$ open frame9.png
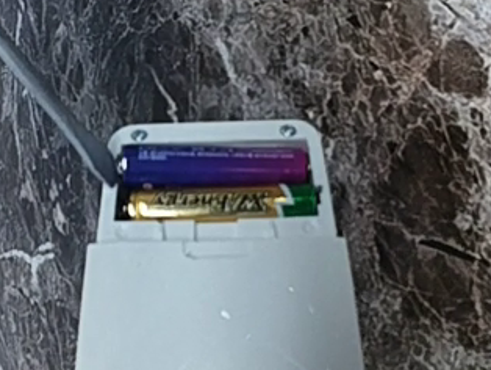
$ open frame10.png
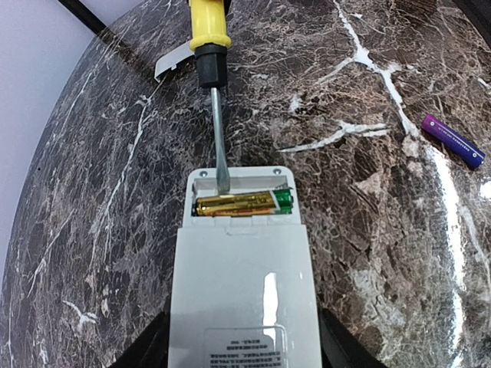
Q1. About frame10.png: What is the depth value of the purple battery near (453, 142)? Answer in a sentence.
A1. From the lens, the purple battery near (453, 142) is about 11.2 centimeters away.

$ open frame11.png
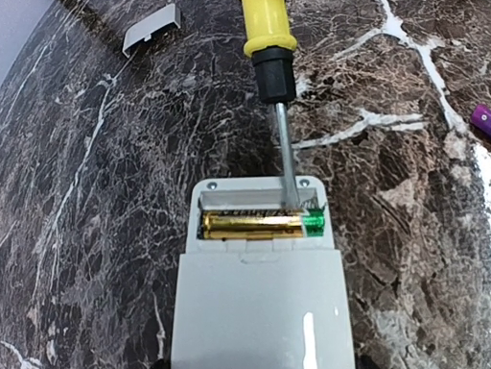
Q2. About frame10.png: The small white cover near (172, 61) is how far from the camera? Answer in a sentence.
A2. The small white cover near (172, 61) lies at roughly 26.4 centimeters from the camera.

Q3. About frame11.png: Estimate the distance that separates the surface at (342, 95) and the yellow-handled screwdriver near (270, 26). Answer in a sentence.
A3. Measured point to point, the surface at (342, 95) and the yellow-handled screwdriver near (270, 26) are 6.7 centimeters apart.

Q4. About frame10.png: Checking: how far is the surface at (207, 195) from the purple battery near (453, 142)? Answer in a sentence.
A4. Measured in 3D, the distance from the surface at (207, 195) to the purple battery near (453, 142) is 13.8 centimeters.

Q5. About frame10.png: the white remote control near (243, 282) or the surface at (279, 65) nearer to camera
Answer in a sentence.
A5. The white remote control near (243, 282) and the surface at (279, 65) differ in depth, and the closer of them is the white remote control near (243, 282).

